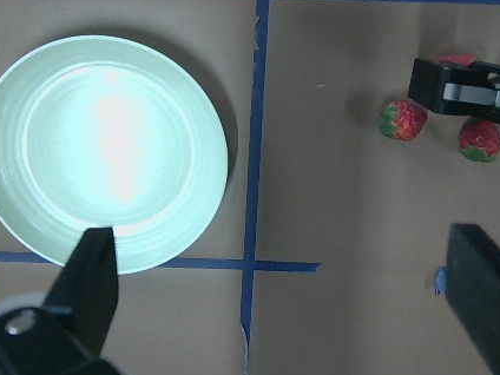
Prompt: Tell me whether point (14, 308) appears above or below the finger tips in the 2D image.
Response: Below.

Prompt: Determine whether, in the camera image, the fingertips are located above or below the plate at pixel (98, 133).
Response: Below.

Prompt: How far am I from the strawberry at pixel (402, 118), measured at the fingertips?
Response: Approximately 285 mm.

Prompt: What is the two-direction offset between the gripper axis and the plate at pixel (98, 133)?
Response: Left: 133 mm and down: 42 mm.

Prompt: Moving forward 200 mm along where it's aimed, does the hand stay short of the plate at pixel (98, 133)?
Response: Yes.

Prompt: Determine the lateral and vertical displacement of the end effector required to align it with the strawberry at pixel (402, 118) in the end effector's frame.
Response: Right: 106 mm and down: 24 mm.

